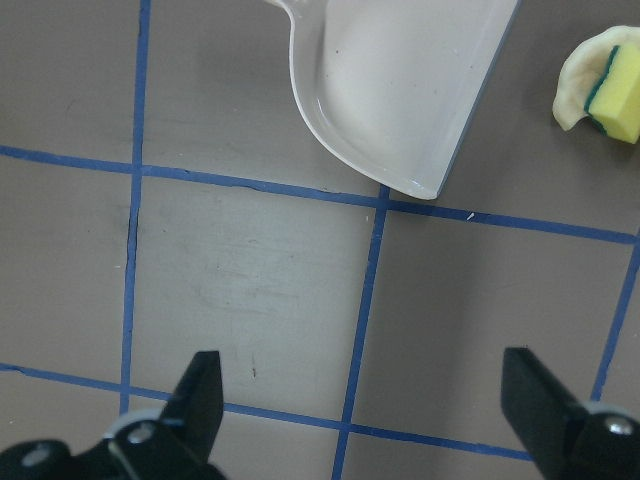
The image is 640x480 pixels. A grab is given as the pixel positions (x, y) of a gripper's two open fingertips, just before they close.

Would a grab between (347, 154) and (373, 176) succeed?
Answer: No

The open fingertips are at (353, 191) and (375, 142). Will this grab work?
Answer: Yes

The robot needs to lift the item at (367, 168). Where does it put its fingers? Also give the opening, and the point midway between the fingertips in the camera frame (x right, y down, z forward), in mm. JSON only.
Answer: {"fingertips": [[351, 180], [370, 150]], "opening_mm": 31, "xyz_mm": [30, -67, 426]}

